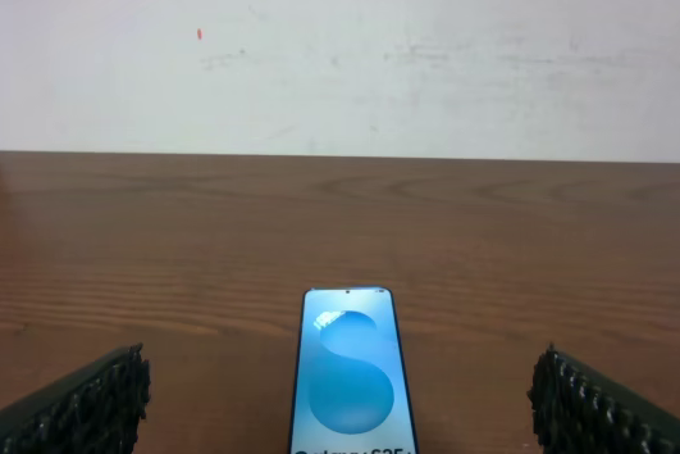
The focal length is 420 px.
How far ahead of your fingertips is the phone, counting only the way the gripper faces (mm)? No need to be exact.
120 millimetres

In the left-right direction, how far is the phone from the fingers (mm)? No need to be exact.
4 millimetres right

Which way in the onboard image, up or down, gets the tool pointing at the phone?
down

